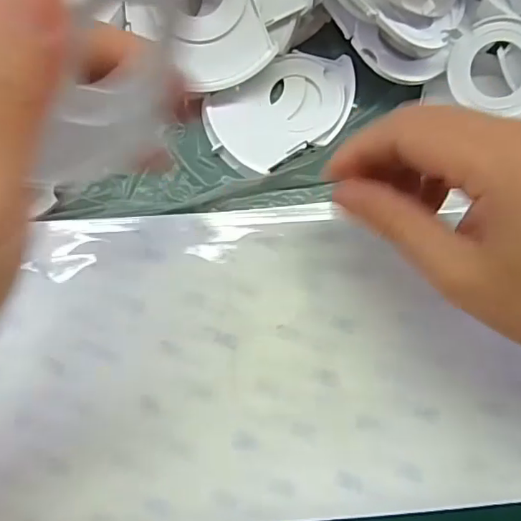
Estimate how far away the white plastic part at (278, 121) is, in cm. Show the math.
Edges: (210, 143), (355, 71)
True size: about 9.1 cm
Apparent size = sqrt((355 - 210)^2 + (143 - 71)^2) = 162 px
Focal length: about 530 px
Depth = focal length * true size / apparent size = 530 * 9.1 / 162 = 29.8 cm
